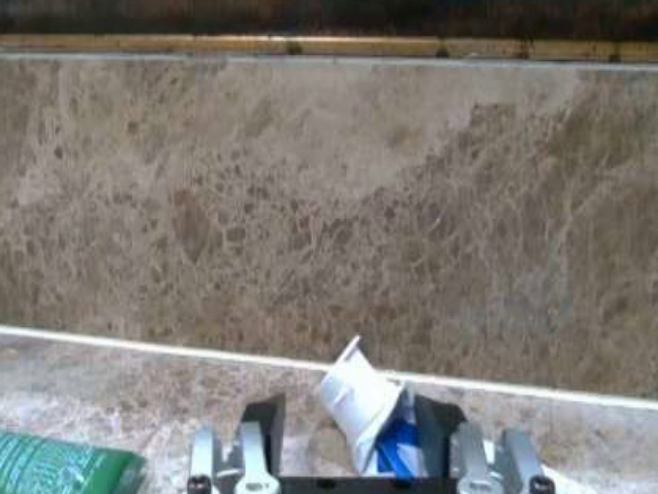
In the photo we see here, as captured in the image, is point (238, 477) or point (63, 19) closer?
point (238, 477)

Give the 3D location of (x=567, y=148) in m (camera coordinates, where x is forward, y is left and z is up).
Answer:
(0.235, -0.109, 0.034)

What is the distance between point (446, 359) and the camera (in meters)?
0.265

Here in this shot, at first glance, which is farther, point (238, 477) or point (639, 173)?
point (639, 173)

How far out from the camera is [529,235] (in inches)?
9.68

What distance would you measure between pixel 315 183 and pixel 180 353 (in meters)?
0.108

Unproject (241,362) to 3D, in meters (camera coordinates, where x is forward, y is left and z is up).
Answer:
(0.281, 0.048, -0.048)

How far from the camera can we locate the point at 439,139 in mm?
244

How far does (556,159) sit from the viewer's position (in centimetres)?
23.7

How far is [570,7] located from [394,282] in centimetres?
12.2

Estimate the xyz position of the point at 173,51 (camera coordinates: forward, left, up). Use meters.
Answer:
(0.258, 0.078, 0.074)

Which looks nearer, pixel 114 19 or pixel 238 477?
pixel 238 477

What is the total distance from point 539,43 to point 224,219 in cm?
16.5

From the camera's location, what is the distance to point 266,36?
0.821ft

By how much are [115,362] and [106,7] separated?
14.1 centimetres

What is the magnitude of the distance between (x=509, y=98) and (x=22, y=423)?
0.831 ft

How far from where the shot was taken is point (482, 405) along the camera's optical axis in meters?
0.251

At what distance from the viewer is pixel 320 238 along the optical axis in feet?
0.865

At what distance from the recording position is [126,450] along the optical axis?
0.672 feet

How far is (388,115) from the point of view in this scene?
246mm

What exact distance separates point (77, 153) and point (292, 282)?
12.8 cm
